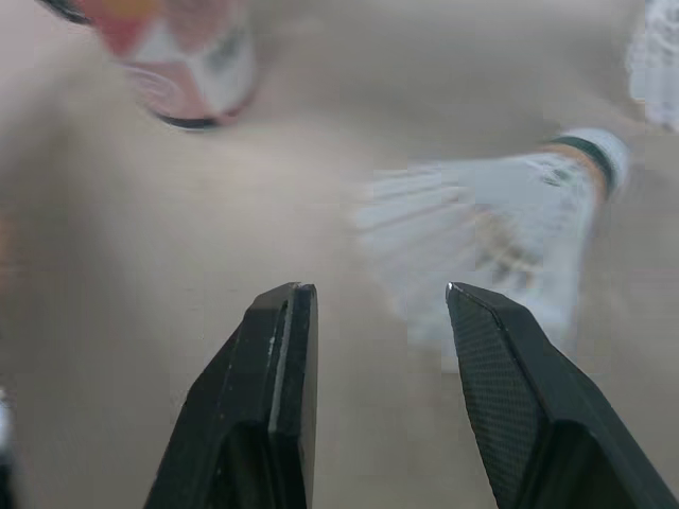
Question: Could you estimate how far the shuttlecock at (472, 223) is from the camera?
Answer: About 14 cm

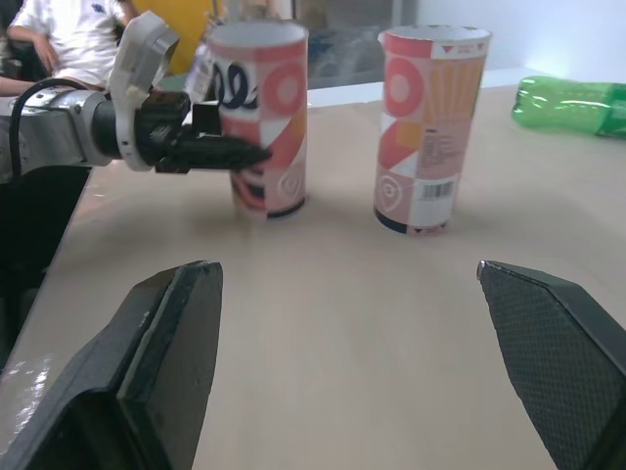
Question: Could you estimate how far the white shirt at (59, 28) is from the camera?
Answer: About 124 cm

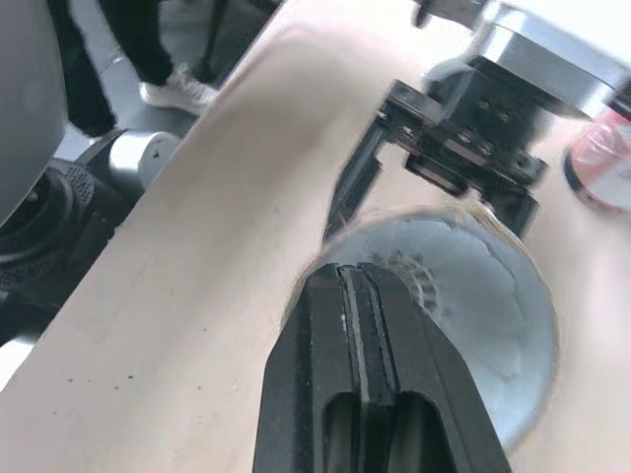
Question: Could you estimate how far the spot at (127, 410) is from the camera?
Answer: About 20 cm

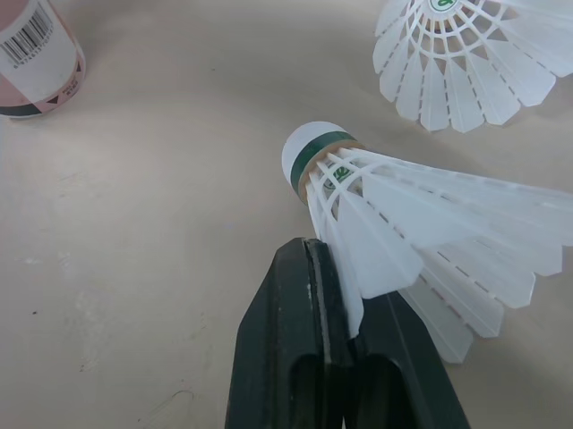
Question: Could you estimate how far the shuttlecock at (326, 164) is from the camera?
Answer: About 10 cm

